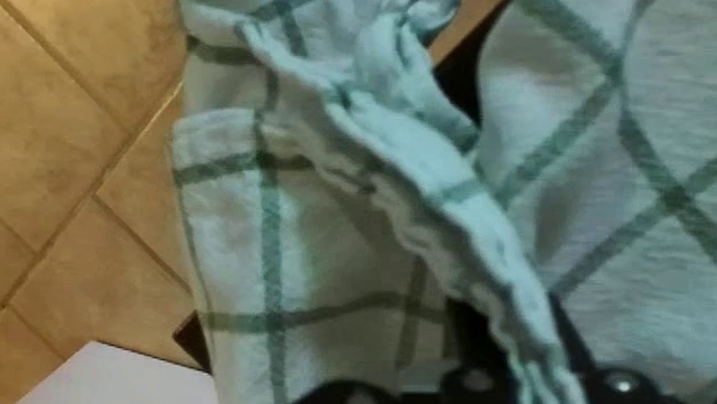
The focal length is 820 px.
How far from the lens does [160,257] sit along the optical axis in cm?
123.9

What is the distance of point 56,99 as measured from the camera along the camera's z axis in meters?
1.186

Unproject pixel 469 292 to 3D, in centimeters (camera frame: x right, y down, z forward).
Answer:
(2.0, 1.6, 14.7)

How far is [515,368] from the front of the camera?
0.444 feet

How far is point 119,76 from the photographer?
1.135 m

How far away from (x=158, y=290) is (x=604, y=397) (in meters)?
1.196

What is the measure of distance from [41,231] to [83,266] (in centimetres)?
8.6

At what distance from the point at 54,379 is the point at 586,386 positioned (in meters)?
1.268

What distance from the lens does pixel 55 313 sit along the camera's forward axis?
1.364 metres

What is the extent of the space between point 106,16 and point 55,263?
435 millimetres

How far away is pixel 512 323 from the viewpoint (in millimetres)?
139

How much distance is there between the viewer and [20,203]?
4.232 ft

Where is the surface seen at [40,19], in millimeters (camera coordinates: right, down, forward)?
(-434, -248, 1141)

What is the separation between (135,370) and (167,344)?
0.064 metres

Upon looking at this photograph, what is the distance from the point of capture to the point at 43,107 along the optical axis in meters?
1.199

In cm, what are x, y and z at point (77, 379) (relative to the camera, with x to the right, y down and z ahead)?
(-43.9, 27.8, 126.1)

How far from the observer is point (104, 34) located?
111.4 centimetres
